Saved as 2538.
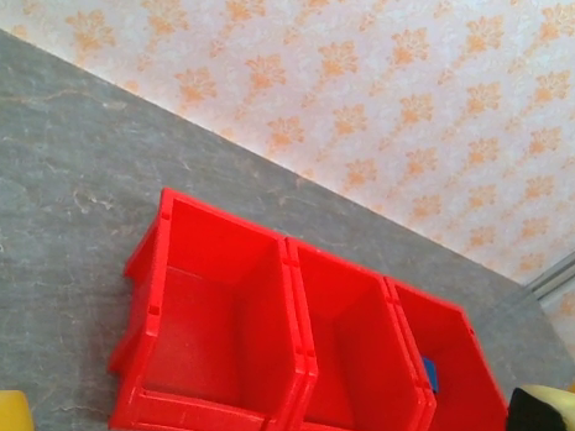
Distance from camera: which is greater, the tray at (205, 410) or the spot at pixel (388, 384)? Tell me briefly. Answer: It would be the spot at pixel (388, 384).
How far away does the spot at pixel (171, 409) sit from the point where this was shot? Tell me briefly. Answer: Roughly 30.1 cm.
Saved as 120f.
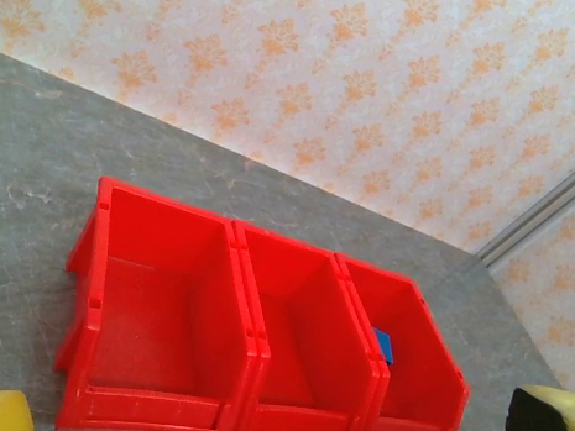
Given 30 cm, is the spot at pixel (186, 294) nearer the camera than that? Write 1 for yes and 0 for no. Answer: 0
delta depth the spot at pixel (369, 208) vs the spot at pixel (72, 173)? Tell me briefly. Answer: The spot at pixel (369, 208) is farther by 38.6 cm.
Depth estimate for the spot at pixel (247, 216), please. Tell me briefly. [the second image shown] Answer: Roughly 60.0 cm from the viewpoint.
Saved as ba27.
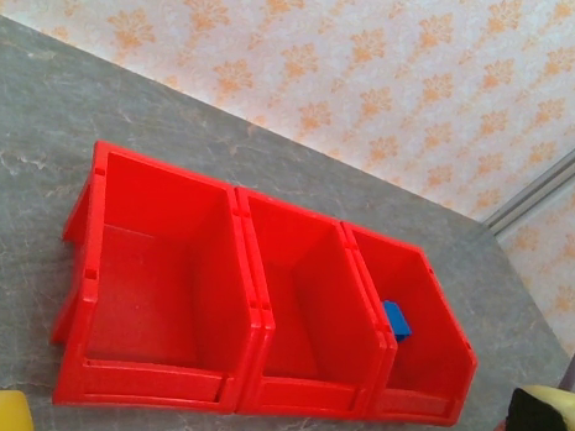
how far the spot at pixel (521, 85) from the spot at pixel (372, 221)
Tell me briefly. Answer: About 33.1 cm apart.
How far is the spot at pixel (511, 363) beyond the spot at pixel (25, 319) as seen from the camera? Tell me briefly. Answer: About 34.9 cm further away.
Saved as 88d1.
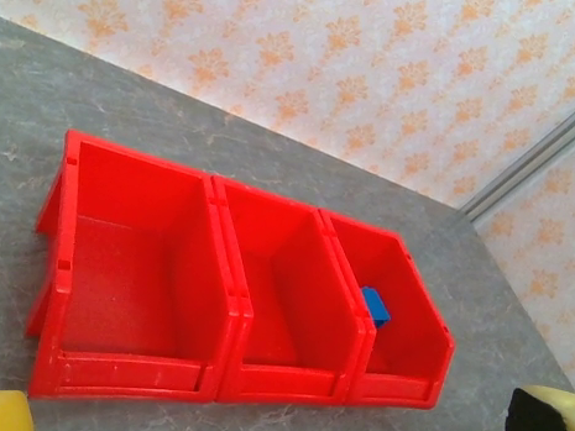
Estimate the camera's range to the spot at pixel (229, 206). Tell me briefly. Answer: I'd say 43.3 cm.
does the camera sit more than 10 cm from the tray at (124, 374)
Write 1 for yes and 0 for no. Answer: 1
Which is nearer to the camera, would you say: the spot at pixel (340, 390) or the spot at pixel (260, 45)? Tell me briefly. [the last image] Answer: That's the spot at pixel (340, 390).
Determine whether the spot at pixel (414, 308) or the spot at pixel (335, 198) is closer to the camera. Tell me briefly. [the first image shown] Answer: the spot at pixel (414, 308)
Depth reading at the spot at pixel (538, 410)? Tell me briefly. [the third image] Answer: Around 8.4 cm.
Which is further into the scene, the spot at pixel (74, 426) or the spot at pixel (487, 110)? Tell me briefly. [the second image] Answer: The spot at pixel (487, 110), by depth.
